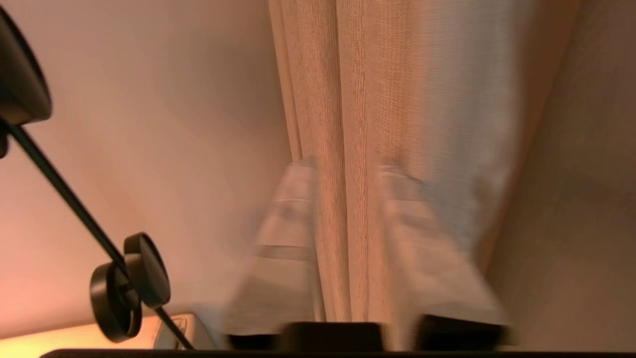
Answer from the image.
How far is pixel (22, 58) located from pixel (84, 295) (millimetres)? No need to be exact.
676 mm

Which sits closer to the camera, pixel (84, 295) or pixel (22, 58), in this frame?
pixel (22, 58)

